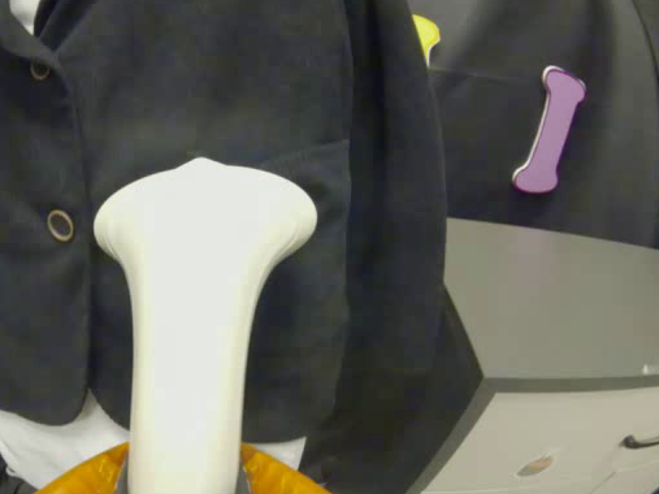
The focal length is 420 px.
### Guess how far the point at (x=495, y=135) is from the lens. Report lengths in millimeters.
684 millimeters from the camera.

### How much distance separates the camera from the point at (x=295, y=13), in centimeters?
The point at (x=295, y=13) sits about 21.5 centimeters away.

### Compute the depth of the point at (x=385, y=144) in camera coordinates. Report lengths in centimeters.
The depth is 27.1 centimeters.

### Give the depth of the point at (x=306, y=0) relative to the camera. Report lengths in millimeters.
Approximately 213 millimeters.

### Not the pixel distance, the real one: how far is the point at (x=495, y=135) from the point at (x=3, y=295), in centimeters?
My estimate is 75.7 centimeters.

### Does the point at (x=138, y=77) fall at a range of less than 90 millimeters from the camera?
nope

